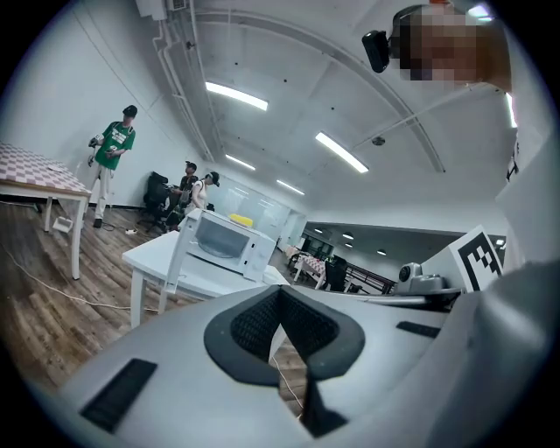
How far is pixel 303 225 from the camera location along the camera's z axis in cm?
597.1

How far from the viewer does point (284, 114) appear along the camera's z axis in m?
2.722

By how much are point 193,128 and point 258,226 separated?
436.1cm

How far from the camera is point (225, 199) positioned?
5590 millimetres

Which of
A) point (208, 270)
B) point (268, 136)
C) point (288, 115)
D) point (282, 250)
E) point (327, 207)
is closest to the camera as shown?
point (208, 270)

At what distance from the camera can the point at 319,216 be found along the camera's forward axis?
5.277m

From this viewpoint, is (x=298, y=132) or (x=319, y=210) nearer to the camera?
(x=298, y=132)

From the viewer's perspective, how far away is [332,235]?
20.400 ft

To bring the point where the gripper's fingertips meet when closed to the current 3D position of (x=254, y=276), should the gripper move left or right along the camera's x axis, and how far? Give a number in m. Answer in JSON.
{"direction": "left", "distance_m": 0.137}

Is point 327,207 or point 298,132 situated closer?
point 298,132

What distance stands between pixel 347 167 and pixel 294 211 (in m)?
2.972

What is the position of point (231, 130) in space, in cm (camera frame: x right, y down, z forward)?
(-174.9, -340.7, 423.7)

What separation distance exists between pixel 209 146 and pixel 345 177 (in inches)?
209.38

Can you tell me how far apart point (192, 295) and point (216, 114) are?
5.200 m

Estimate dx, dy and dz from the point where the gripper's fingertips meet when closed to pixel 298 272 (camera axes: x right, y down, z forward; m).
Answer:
(0.528, 1.276, 3.164)

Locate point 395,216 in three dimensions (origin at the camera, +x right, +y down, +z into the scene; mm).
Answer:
(2735, -113, 2471)

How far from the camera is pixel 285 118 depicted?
2.867 metres

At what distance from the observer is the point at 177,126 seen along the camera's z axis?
2.645 meters

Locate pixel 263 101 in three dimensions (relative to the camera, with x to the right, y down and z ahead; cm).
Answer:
(-22.5, -189.7, 164.4)

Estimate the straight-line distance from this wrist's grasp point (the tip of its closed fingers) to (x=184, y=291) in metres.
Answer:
0.518

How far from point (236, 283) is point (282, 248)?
5433 mm

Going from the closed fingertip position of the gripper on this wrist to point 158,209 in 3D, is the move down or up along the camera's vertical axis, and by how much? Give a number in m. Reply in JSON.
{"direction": "up", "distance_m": 0.317}

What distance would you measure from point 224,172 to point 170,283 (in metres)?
6.142

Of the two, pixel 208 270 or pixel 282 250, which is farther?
pixel 282 250

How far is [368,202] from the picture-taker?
331.0cm

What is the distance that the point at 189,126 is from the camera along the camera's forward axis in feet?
9.869

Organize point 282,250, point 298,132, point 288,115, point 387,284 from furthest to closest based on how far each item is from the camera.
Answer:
point 282,250 > point 298,132 > point 288,115 > point 387,284
